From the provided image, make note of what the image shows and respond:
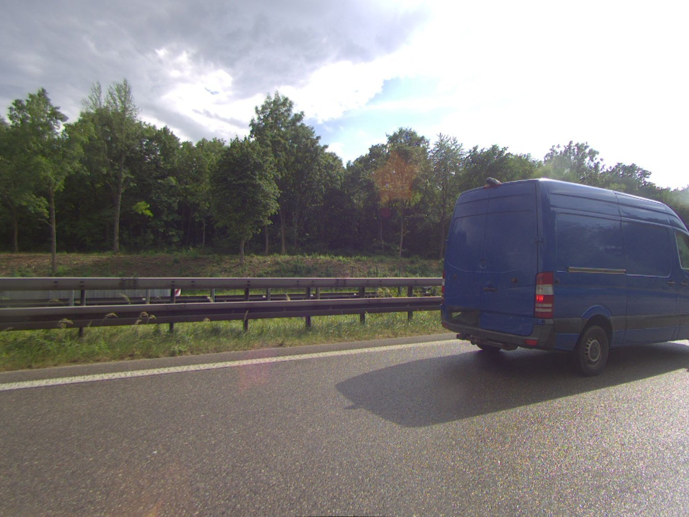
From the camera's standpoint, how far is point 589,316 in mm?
5852

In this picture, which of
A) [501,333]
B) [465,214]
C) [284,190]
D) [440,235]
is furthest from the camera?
[284,190]

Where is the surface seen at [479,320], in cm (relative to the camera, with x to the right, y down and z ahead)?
(171, 76, 537)

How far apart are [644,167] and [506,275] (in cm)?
7832

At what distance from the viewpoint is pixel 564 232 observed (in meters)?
5.64

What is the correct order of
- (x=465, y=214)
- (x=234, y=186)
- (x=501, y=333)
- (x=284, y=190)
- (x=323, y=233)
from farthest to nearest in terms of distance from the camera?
(x=323, y=233) → (x=284, y=190) → (x=234, y=186) → (x=465, y=214) → (x=501, y=333)

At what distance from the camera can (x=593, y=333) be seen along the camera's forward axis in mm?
5917

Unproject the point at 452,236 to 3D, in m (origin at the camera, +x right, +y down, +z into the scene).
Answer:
(1.48, -0.29, 5.80)

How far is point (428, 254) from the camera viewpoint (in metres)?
6.19

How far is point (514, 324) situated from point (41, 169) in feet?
127

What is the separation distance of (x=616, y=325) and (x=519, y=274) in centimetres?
230

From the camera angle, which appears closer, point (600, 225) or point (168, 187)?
point (600, 225)

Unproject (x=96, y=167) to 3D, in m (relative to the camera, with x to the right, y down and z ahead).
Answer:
(-28.47, -9.98, 48.66)

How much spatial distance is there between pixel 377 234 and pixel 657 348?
57.5 m

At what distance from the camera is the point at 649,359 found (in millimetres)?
6799

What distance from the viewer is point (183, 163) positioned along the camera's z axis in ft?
179

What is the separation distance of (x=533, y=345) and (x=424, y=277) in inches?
67.0

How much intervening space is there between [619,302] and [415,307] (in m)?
2.98

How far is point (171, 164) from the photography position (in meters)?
52.7

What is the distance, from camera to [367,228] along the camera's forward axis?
214 ft

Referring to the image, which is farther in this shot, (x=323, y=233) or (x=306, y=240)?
(x=323, y=233)

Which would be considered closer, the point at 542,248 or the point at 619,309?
the point at 542,248

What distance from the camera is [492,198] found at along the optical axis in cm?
536
